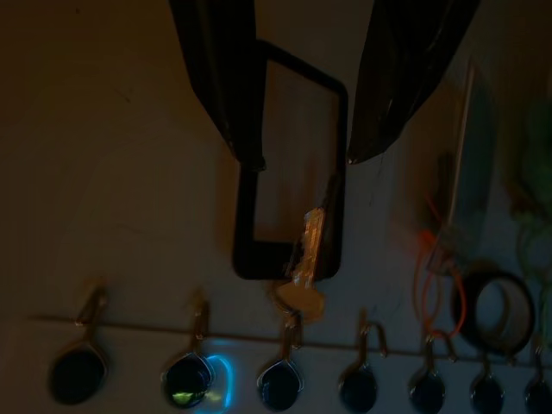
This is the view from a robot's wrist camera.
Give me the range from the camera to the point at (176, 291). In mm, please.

Its depth is about 135mm.

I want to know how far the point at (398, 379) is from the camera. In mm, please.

183mm from the camera.

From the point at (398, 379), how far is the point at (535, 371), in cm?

About 11.2cm.

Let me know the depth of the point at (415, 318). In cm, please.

Somewhere near 19.1cm.

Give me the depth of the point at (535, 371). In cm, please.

The depth is 22.5cm.

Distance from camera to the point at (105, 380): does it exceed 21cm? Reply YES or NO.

NO.

